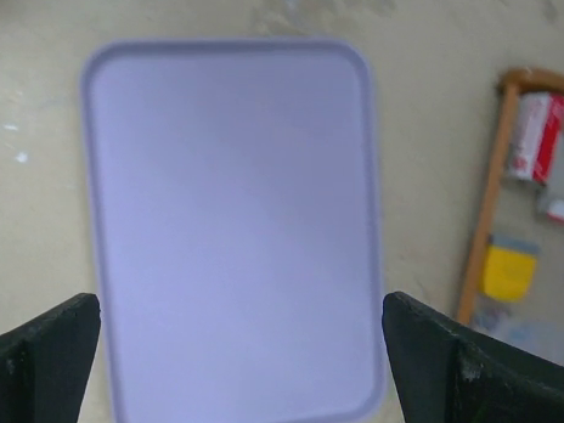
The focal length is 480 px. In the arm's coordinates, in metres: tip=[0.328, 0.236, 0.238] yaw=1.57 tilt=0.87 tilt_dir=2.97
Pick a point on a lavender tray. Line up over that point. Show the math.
Lavender tray: at (231, 150)
Going straight down, the gripper lands at: (185, 259)
Gap right in the picture: about 0.036 m
Gap up in the picture: about 0.083 m
Picture right, in the arm's axes = (cos(yaw), sin(yaw)) = (cos(1.57), sin(1.57)) = (0.001, 1.000)
Picture up, in the arm's axes = (-sin(yaw), cos(yaw)) = (-1.000, 0.001)
Move = gap right * picture right + gap up * picture up = 0.036 * (0.001, 1.000) + 0.083 * (-1.000, 0.001) = (-0.083, 0.036) m
Goal = tip + move = (0.328, 0.236) + (-0.083, 0.036) = (0.245, 0.272) m
Distance to move = sqrt((-0.083)^2 + 0.036^2) = 0.090 m
Already lined up (within 0.02 m)? 0.090 >= 0.02, so no
